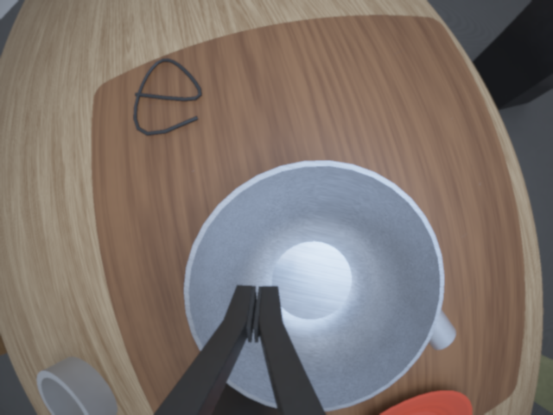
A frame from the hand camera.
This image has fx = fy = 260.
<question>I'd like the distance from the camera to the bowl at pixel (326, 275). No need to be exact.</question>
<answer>190 mm</answer>
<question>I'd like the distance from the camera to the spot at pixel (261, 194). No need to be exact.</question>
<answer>157 mm</answer>
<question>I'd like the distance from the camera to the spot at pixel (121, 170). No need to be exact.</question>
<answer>211 mm</answer>
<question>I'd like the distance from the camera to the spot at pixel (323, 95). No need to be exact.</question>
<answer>207 mm</answer>
